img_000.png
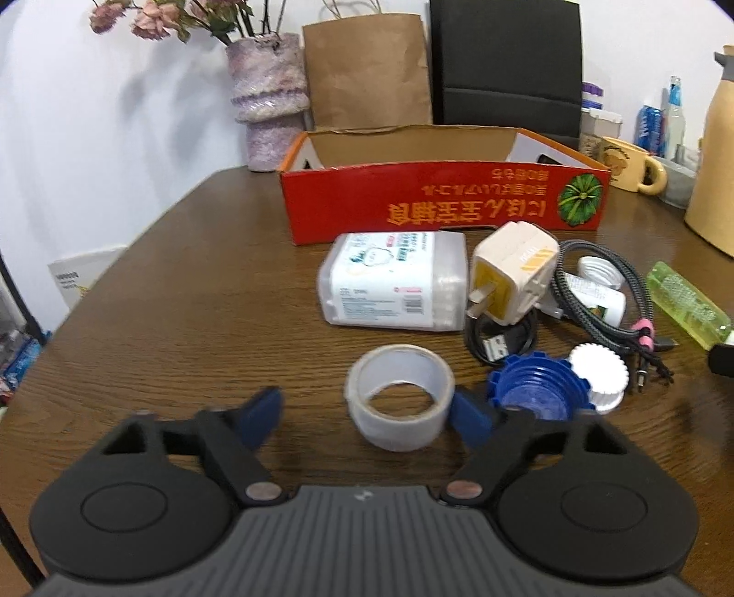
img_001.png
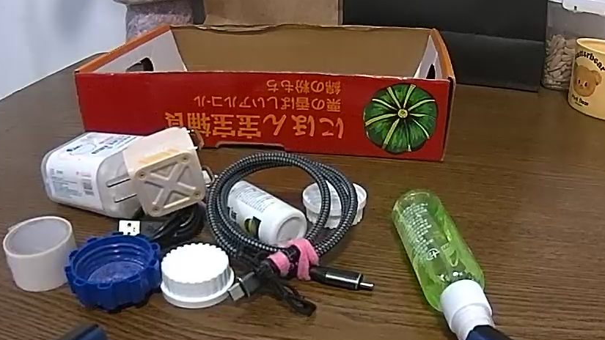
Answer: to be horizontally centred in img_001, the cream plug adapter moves right.
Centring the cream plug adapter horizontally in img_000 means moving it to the left.
